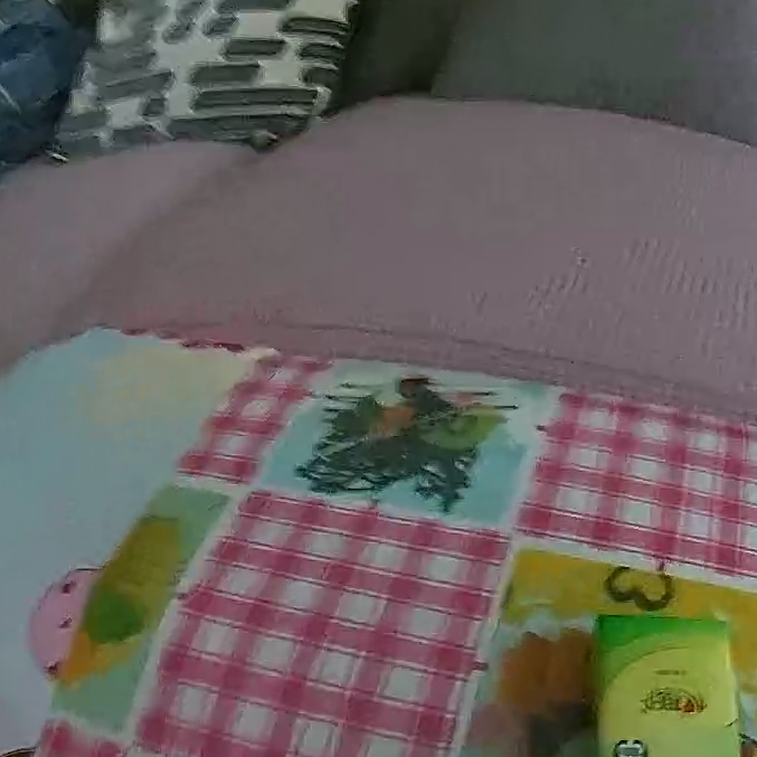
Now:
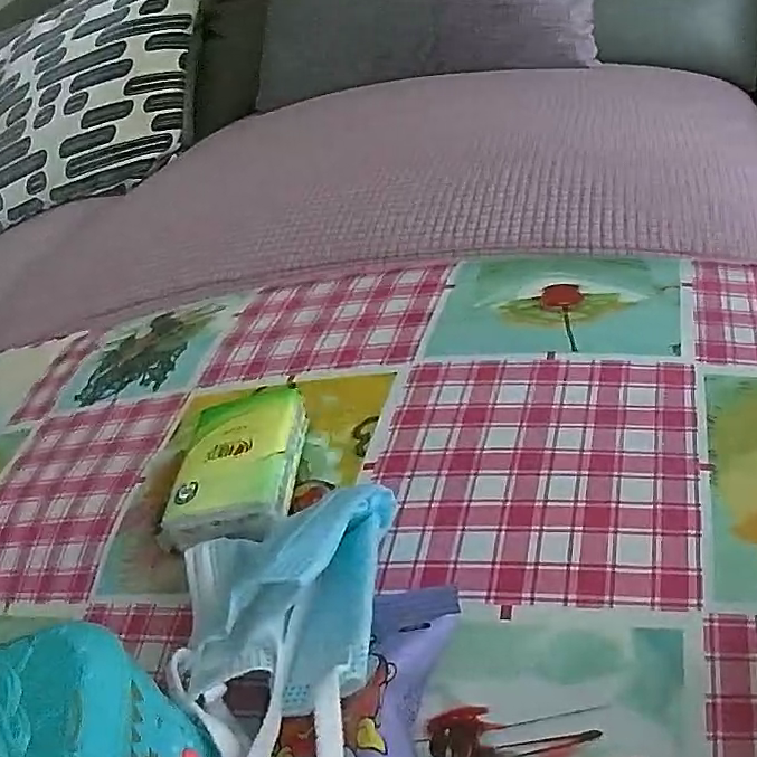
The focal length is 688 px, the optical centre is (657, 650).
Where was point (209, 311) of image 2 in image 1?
[493, 404]
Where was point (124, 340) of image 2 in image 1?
[359, 400]
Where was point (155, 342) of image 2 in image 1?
[420, 426]
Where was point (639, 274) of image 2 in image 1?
out of view
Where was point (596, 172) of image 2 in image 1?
out of view
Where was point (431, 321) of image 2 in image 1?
out of view
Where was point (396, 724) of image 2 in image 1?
out of view
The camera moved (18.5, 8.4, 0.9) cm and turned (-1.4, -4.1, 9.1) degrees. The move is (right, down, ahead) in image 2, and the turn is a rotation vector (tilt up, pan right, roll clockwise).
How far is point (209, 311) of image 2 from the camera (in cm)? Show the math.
In image 1: (493, 404)
Lens distortion: too large to triangulate
Estimated depth ≈ 30.0 cm
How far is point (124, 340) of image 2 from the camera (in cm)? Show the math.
In image 1: (359, 400)
Lens distortion: too large to triangulate
Estimated depth ≈ 29.2 cm
